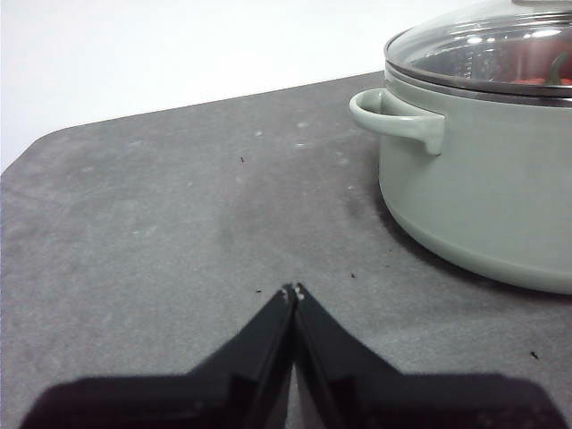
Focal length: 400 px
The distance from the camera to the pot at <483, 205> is 23.8 centimeters.
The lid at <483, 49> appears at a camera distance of 35.8 centimeters.
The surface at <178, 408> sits 5.2 centimeters from the camera.
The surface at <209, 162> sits 52.0 centimeters from the camera.
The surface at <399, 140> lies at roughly 27.5 centimeters from the camera.
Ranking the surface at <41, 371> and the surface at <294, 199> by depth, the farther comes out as the surface at <294, 199>.
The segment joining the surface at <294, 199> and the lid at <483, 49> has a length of 21.7 centimeters.
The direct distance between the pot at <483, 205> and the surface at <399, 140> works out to 6.9 centimeters.
